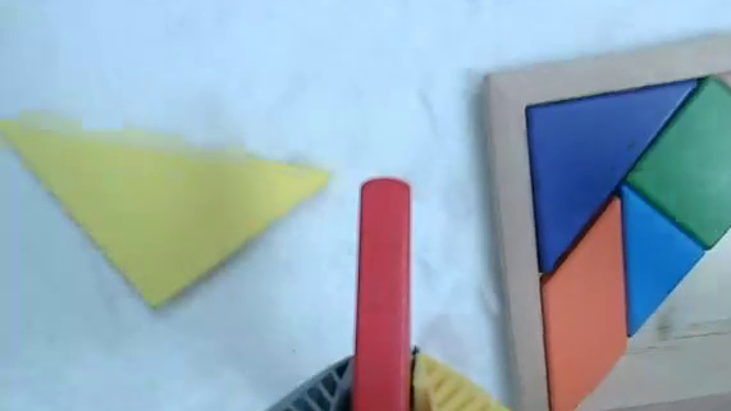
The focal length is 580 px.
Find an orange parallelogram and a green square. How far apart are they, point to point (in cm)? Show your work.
Orange parallelogram: at (588, 318), depth ≈ 18.6 cm
Green square: at (711, 158), depth ≈ 17.3 cm
Difference across the image ≈ 5.8 cm
Depth difference = 18.6 - 17.3 = 1.3 cm
Straight-line distance = sqrt(difference across the image^2 + depth difference^2) = sqrt(5.8^2 + 1.3^2) = 5.9 cm
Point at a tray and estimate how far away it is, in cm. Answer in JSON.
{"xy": [506, 249], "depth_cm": 18.0}
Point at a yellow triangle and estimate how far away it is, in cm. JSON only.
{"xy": [168, 201], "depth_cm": 17.1}
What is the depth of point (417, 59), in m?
0.16
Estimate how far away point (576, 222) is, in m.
0.18
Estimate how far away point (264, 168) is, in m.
0.17
